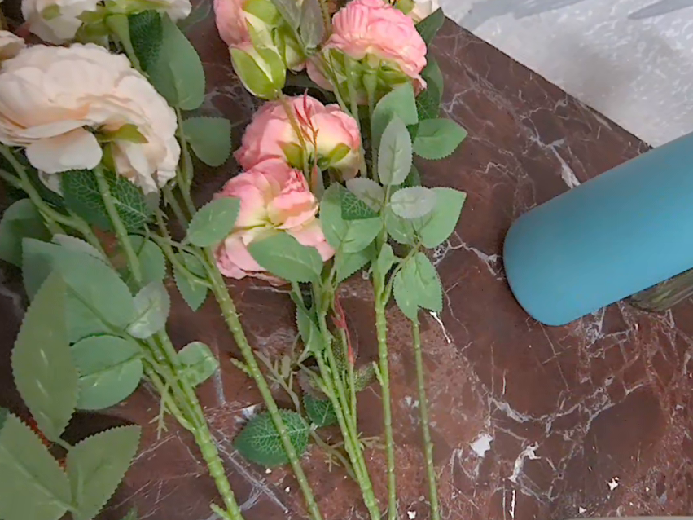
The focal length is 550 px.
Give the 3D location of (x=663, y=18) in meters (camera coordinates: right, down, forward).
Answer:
(0.324, -0.232, 0.532)

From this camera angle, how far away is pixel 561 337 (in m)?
0.474

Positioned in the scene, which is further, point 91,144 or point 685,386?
point 685,386

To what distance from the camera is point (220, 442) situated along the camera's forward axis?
0.323 m

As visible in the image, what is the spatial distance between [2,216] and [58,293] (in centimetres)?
6.6

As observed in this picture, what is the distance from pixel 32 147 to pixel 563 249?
32.5 centimetres

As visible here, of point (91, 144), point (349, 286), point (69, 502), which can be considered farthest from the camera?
point (349, 286)

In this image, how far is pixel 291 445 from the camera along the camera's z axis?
1.065 feet

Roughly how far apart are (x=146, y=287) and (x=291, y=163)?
4.28 inches

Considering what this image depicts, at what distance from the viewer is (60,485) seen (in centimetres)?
24.9

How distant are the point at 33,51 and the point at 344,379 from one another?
21.3 cm

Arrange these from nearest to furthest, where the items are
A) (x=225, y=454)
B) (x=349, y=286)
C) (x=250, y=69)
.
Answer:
(x=225, y=454) < (x=250, y=69) < (x=349, y=286)

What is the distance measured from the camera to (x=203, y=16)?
16.14 inches

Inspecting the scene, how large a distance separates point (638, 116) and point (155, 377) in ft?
2.043

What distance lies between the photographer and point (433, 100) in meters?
0.399

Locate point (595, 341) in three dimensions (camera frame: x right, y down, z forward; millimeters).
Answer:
(243, 73, 494)

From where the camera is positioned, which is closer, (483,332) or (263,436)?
(263,436)

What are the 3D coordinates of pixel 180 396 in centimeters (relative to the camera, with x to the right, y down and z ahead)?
(-8.0, 6.6, 29.4)

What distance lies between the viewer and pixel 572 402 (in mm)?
455

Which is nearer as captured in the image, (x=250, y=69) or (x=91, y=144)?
(x=91, y=144)

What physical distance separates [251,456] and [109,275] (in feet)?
0.381

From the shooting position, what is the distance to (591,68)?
0.594m

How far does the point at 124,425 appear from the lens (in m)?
0.308
